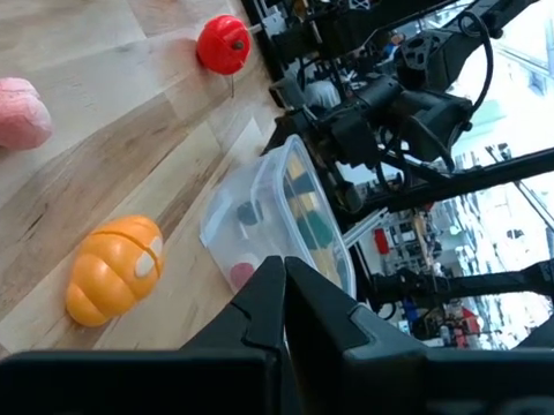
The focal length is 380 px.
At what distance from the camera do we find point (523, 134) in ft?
11.44

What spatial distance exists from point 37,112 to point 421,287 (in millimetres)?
840

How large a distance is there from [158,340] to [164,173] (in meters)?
0.12

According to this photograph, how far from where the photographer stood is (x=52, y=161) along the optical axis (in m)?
0.19

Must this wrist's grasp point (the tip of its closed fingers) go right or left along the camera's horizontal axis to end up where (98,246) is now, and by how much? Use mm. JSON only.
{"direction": "left", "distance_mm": 95}

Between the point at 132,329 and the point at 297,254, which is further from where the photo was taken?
the point at 297,254

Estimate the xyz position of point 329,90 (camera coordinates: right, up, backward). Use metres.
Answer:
(0.095, 0.215, -0.695)

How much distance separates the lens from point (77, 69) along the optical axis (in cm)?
22.9

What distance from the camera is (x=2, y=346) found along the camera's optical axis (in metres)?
0.15

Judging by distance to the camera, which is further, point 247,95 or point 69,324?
point 247,95

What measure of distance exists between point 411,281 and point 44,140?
83.7cm

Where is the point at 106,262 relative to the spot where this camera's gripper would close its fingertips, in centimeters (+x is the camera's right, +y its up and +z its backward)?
(-8.9, -0.7, -7.2)

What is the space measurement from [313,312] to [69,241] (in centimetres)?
16.5

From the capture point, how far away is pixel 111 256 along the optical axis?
18.4 centimetres

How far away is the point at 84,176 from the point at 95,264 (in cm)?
6.0

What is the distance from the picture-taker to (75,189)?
20.3 cm

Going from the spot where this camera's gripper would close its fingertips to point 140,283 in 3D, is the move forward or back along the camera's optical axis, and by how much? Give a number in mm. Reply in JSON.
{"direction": "forward", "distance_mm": 79}

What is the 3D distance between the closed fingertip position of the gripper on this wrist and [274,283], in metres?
0.03

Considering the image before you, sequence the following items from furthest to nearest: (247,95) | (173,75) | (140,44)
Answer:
(247,95) > (173,75) > (140,44)

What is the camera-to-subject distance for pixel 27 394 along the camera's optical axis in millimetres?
33

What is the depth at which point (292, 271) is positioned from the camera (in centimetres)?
9.3

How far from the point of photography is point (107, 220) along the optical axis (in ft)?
0.72

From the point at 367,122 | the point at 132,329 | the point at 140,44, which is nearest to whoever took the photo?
the point at 132,329

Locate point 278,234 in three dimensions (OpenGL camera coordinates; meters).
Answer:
(0.001, -0.020, -0.277)

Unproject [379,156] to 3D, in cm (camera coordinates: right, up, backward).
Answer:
(12.0, 6.1, -45.2)

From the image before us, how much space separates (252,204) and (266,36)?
1.534 ft

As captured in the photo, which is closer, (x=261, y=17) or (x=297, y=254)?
(x=297, y=254)
